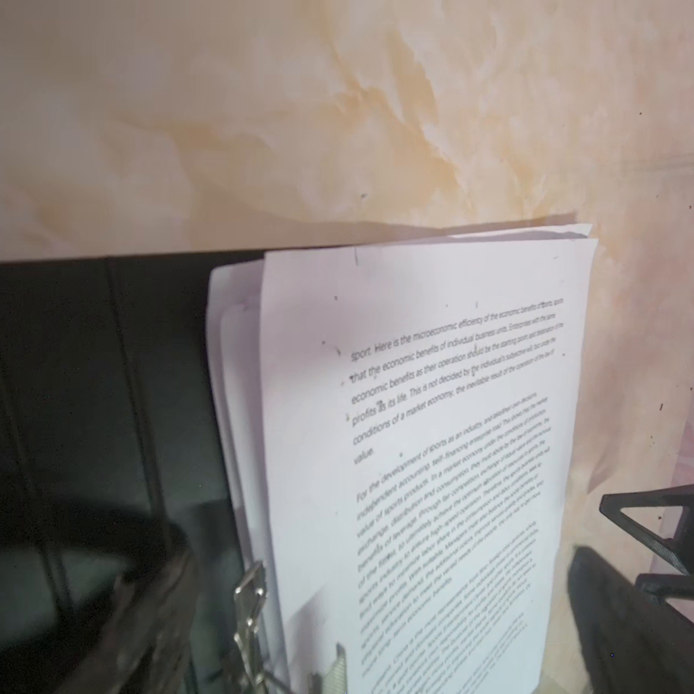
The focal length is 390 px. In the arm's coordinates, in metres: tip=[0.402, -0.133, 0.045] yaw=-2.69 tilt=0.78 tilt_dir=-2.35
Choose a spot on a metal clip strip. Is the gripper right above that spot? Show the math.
Metal clip strip: at (253, 619)
Where the gripper would land: (310, 515)
Offset right in the image ~ -0.019 m
Offset up in the image ~ -0.022 m
Image right, in the arm's axes = (cos(yaw), sin(yaw)) = (cos(-2.69), sin(-2.69)) = (-0.900, -0.436)
Image up, in the arm's axes = (-sin(yaw), cos(yaw)) = (0.436, -0.900)
Move = offset right * image right + offset up * image up = -0.019 * (-0.900, -0.436) + (-0.022) * (0.436, -0.900) = (0.008, 0.028) m
Goal = tip + move = (0.402, -0.133) + (0.008, 0.028) = (0.410, -0.105) m
Distance to move = sqrt(0.008**2 + 0.028**2) = 0.029 m
Lined up (within 0.02 m)? 0.029 >= 0.02, so no
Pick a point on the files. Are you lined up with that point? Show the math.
Files: at (427, 450)
Where the gripper would land: (310, 515)
Offset right in the image ~ 0.056 m
Offset up in the image ~ -0.001 m
Image right, in the arm's axes = (cos(yaw), sin(yaw)) = (cos(-2.69), sin(-2.69)) = (-0.900, -0.436)
Image up, in the arm's axes = (-sin(yaw), cos(yaw)) = (0.436, -0.900)
Move = offset right * image right + offset up * image up = 0.056 * (-0.900, -0.436) + (-0.001) * (0.436, -0.900) = (-0.051, -0.024) m
Goal = tip + move = (0.402, -0.133) + (-0.051, -0.024) = (0.351, -0.157) m
Distance to move = sqrt((-0.051)**2 + (-0.024)**2) = 0.056 m
Lined up (within 0.02 m)? 0.056 >= 0.02, so no
